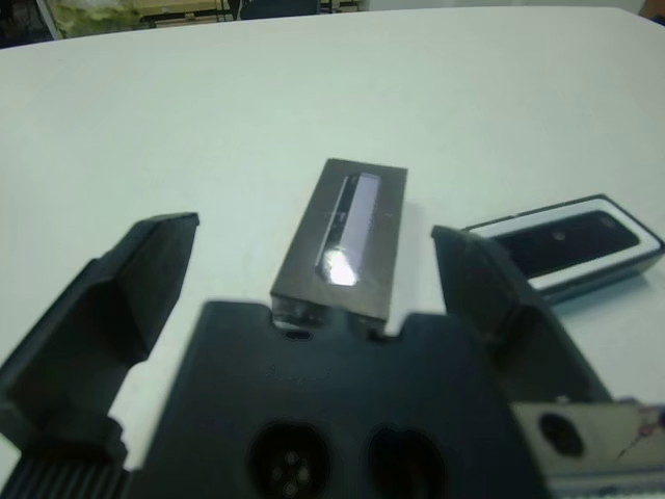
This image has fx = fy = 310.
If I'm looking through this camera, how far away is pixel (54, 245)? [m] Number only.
0.196
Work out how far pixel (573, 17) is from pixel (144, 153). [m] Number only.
0.723
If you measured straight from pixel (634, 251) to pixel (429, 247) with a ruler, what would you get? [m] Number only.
0.106
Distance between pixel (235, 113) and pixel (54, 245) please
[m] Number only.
0.189
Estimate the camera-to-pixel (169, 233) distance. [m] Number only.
0.094
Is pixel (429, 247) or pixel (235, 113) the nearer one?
pixel (429, 247)
